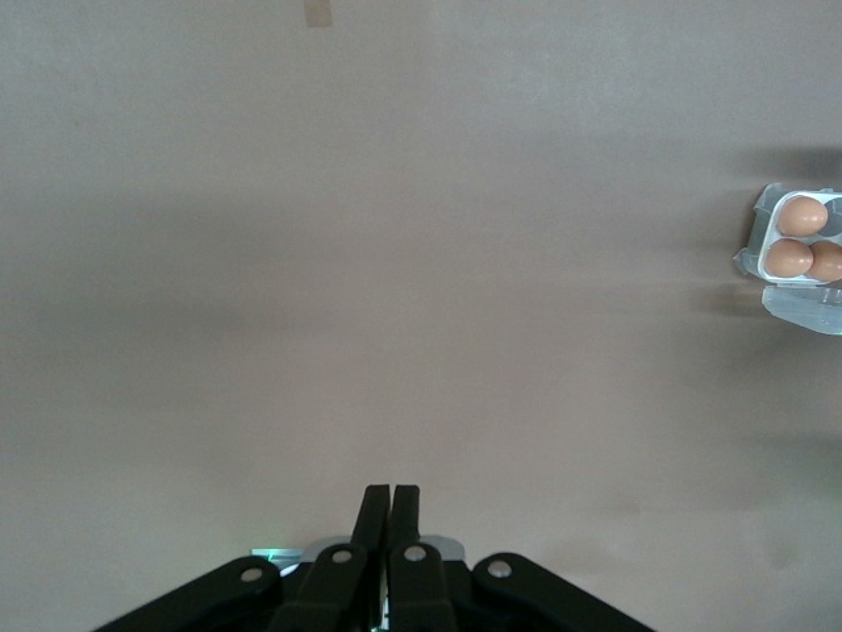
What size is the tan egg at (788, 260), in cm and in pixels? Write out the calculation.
Physical size: about 4.0 cm
Edge pixels: (788, 238), (788, 277)
Size in the image = 277 - 238 = 39 px
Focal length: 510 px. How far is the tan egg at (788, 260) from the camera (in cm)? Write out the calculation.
Distance from the camera = focal length * physical size / size in the image = 510 * 4.0 / 39 = 52.3 cm
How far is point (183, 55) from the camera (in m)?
0.462
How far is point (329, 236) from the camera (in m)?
0.533
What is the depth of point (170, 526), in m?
0.651
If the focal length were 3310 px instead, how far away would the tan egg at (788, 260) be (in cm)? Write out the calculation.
Distance from the camera = focal length * physical size / size in the image = 3310 * 4.0 / 39 = 339.5 cm
